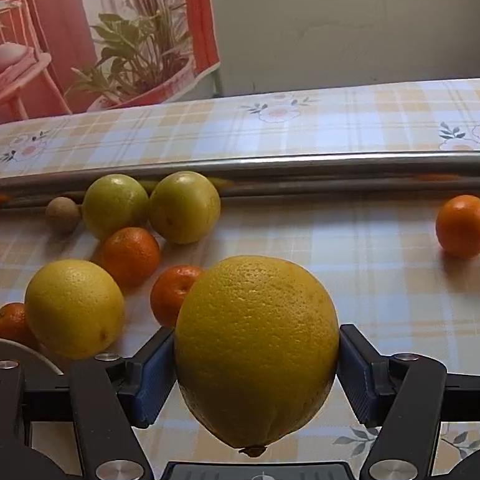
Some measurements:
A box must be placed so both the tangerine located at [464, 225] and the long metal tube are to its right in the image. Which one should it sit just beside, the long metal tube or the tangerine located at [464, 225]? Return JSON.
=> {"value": "the long metal tube"}
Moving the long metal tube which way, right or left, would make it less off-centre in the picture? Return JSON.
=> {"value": "left"}
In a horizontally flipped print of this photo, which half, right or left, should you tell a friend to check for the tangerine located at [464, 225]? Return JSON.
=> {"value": "left"}
